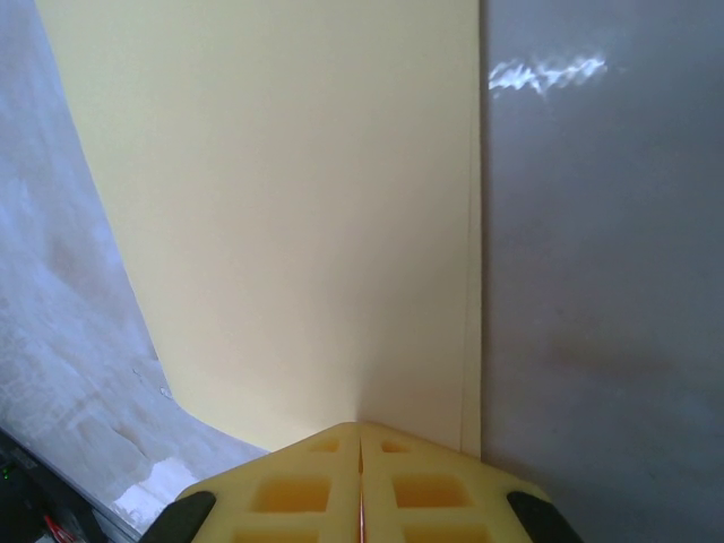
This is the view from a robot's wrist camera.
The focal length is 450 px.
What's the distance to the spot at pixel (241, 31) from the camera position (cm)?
About 6.7 cm.
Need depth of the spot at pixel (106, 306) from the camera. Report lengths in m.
About 0.141 m.
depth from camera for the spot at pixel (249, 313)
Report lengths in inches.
About 3.7 in.
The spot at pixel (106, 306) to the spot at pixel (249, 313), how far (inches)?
About 2.9 in.
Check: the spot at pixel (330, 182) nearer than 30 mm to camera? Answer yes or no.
No.
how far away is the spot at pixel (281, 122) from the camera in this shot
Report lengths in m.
About 0.069 m.
